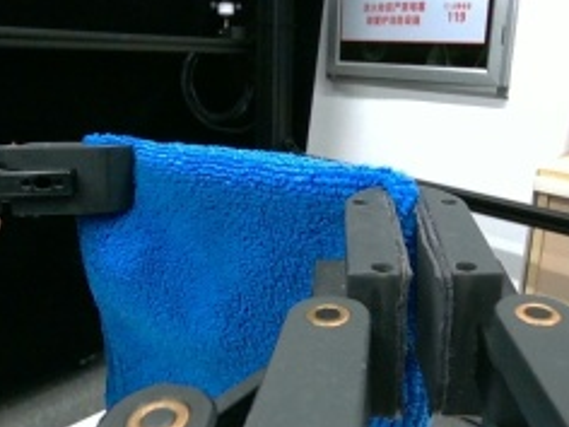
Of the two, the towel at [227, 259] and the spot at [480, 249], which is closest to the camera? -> the spot at [480, 249]
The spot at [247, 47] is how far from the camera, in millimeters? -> about 1514 mm
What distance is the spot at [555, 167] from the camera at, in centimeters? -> about 130.1 cm
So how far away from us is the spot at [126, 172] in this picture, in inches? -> about 7.8 in
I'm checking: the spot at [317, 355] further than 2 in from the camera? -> yep
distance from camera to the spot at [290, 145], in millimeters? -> about 1578 mm
